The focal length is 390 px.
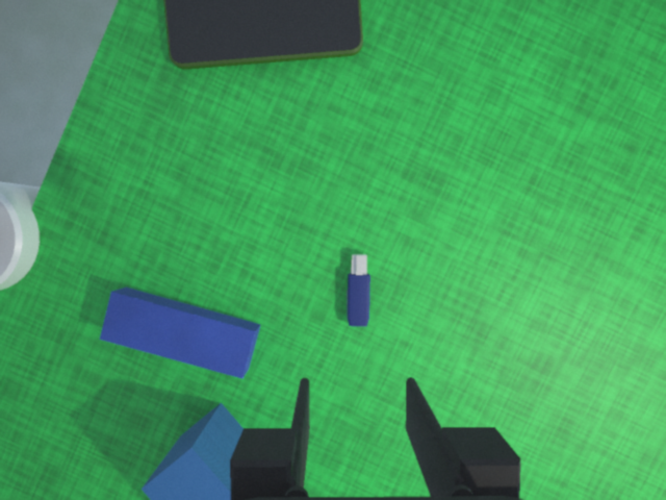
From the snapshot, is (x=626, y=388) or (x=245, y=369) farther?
(x=626, y=388)

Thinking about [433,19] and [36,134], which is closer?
[433,19]

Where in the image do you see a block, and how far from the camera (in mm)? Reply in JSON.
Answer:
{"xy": [180, 331], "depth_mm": 295}

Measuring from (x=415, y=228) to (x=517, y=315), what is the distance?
108mm

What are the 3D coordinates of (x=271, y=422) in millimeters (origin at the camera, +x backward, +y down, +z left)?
(-321, 141, 51)

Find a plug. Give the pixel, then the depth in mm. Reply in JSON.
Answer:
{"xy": [358, 292], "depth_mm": 303}

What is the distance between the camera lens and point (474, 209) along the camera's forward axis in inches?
12.22

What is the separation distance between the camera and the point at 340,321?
31.6 cm

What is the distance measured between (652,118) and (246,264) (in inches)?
13.35

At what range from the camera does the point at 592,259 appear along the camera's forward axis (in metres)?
0.31

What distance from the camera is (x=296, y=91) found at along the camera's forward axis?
30.6 centimetres

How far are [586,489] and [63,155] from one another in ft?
1.65

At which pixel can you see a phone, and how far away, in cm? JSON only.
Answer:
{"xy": [260, 31], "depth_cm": 29.5}

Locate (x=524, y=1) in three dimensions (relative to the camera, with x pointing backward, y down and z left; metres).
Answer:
(-0.301, -0.191, -0.148)

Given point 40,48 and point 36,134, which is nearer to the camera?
point 40,48

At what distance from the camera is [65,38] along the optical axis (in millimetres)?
570

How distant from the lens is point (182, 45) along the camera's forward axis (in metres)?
0.30

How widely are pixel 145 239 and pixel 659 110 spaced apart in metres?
0.42

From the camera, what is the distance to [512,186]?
30.9 cm

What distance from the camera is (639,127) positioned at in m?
0.31
